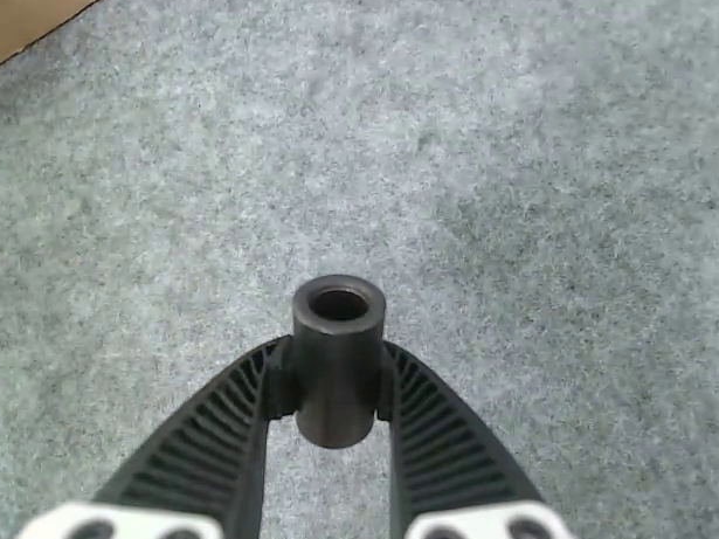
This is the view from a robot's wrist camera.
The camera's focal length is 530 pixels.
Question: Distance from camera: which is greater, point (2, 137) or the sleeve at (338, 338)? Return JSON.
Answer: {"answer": "point (2, 137)"}

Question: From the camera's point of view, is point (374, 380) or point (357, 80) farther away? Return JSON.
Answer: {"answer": "point (357, 80)"}

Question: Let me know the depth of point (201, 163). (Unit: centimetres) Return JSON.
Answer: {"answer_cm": 24.1}

